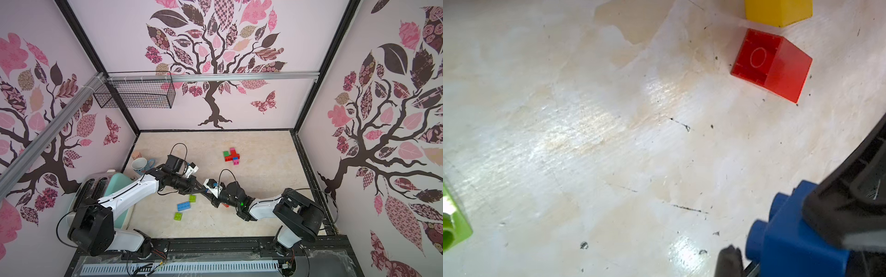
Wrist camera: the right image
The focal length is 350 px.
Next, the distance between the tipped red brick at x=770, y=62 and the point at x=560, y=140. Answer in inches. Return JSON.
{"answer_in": 5}
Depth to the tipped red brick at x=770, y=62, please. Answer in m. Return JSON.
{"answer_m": 0.20}
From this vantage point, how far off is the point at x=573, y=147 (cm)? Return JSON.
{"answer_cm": 19}
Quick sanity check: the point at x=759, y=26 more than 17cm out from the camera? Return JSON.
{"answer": true}
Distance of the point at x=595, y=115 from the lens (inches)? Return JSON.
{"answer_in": 8}
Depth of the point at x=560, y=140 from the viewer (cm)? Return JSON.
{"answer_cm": 19}
